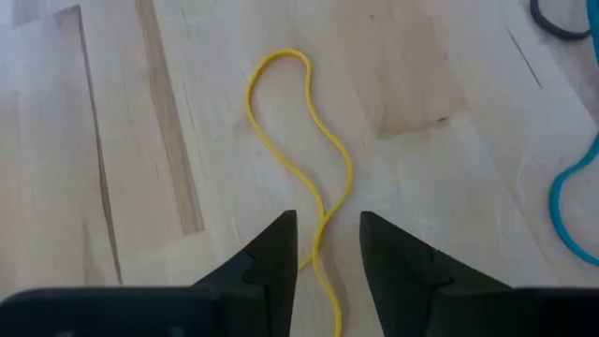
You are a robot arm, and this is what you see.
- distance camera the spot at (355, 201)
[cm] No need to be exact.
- approx. 13 cm
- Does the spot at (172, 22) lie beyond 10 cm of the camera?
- yes
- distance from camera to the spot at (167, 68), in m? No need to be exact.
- approx. 0.16 m
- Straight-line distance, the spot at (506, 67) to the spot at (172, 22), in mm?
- approx. 173 mm
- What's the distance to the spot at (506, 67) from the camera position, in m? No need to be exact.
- approx. 0.14 m
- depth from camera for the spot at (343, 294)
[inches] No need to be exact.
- approx. 5 in
